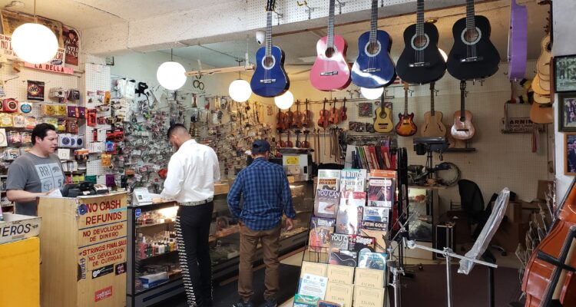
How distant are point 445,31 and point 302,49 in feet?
6.85

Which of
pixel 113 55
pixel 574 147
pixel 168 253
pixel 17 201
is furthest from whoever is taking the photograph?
pixel 113 55

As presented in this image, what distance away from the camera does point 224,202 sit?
4.81 metres

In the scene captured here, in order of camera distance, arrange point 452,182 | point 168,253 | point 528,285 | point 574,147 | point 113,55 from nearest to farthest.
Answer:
point 528,285 → point 574,147 → point 168,253 → point 113,55 → point 452,182

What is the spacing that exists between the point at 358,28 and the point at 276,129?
4.17 m

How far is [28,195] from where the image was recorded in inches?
133

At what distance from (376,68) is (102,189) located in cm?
248

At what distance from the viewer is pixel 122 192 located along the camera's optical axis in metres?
3.44

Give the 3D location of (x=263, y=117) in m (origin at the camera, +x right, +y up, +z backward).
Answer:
(-0.54, 0.79, -8.51)

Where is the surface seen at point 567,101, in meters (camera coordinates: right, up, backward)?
(1.89, 0.35, -2.66)

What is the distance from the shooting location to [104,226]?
10.8ft

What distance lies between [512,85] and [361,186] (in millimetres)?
5035

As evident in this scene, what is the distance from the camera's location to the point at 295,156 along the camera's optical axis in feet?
19.3

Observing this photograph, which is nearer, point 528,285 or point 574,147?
point 528,285

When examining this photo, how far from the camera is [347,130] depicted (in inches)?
323

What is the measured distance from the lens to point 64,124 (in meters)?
4.67

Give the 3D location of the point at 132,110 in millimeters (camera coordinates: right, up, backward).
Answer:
(-2184, 599, -5508)

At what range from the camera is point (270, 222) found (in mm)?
3771

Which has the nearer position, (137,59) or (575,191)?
(575,191)

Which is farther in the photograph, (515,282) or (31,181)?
(515,282)

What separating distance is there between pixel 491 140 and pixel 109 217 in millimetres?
6392

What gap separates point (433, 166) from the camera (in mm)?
7445

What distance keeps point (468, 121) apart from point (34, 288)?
6612mm
